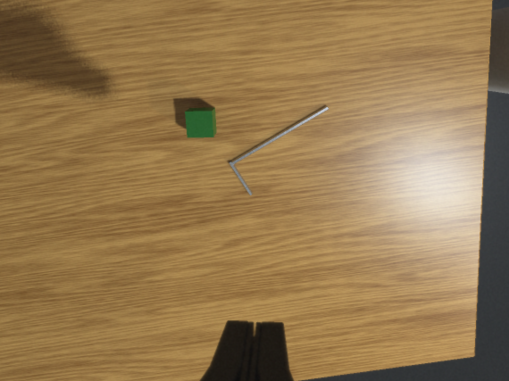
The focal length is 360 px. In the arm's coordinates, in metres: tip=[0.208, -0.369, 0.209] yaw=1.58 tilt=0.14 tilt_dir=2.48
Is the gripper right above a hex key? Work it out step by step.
Hex key: at (269, 142)
Where the gripper would land: (258, 173)
Gap right in the image ≈ 0.008 m
Gap up in the image ≈ 0.025 m
Image right, in the arm's axes = (cos(yaw), sin(yaw)) = (cos(1.58), sin(1.58)) = (-0.009, 1.000)
Image up, in the arm's axes = (-sin(yaw), cos(yaw)) = (-1.000, -0.009)
Move = gap right × image right + gap up × image up = 0.008 × (-0.009, 1.000) + 0.025 × (-1.000, -0.009) = (-0.025, 0.008) m
New position = tip + move = (0.208, -0.369) + (-0.025, 0.008) = (0.183, -0.361) m
Length of the move = √((-0.025)² + 0.008²) = 0.026 m
Lined up (within 0.02 m)? 0.026 ≥ 0.02, so no
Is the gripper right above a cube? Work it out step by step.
Cube: at (201, 122)
Where the gripper would land: (258, 173)
Gap right in the image ≈ -0.039 m
Gap up in the image ≈ 0.041 m
Image right, in the arm's axes = (cos(yaw), sin(yaw)) = (cos(1.58), sin(1.58)) = (-0.009, 1.000)
Image up, in the arm's axes = (-sin(yaw), cos(yaw)) = (-1.000, -0.009)
Move = gap right × image right + gap up × image up = -0.039 × (-0.009, 1.000) + 0.041 × (-1.000, -0.009) = (-0.041, -0.039) m
New position = tip + move = (0.208, -0.369) + (-0.041, -0.039) = (0.167, -0.408) m
Length of the move = √((-0.041)² + (-0.039)²) = 0.057 m
Lined up (within 0.02 m)? 0.057 ≥ 0.02, so no
